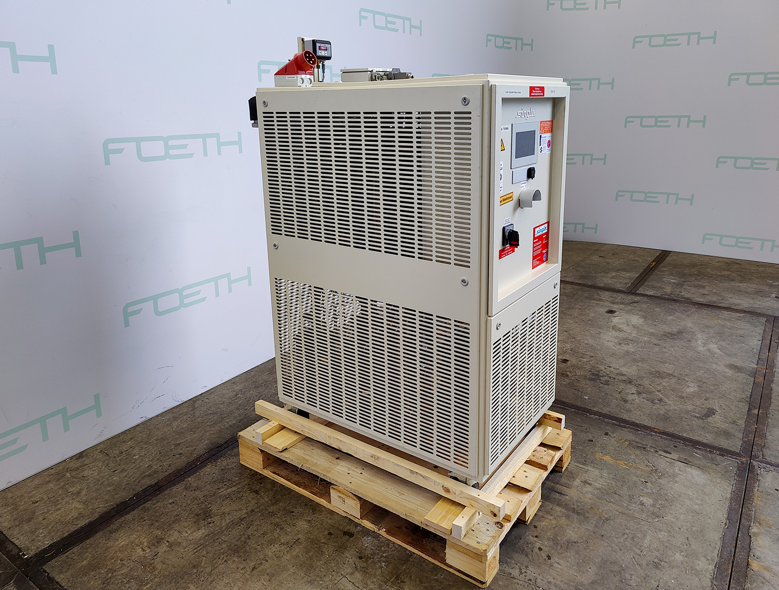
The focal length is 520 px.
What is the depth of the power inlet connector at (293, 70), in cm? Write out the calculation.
Edges: (274, 73), (313, 73)
Physical span ≈ 14.1 cm
Span in the image = 313 - 274 = 39 px
Distance = focal length * physical span / span in the image = 520 * 14.1 / 39 = 188.0 cm
